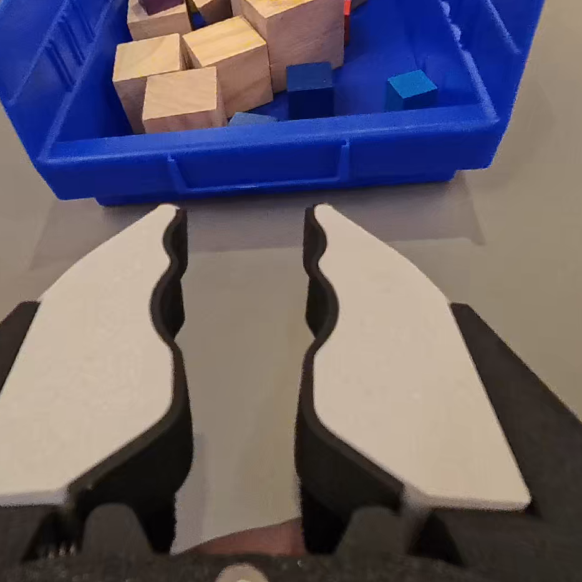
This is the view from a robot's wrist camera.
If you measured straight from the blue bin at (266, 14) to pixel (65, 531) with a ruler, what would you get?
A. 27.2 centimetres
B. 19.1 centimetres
A.
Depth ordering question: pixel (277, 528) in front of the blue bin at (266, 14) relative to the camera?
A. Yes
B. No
A.
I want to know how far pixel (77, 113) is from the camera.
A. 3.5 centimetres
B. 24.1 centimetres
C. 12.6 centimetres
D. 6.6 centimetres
B.
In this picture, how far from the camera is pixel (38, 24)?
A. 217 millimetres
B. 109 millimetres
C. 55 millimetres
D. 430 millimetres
A.
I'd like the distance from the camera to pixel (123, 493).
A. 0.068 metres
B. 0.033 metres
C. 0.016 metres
A.
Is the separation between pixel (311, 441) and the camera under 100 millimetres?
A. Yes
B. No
A.
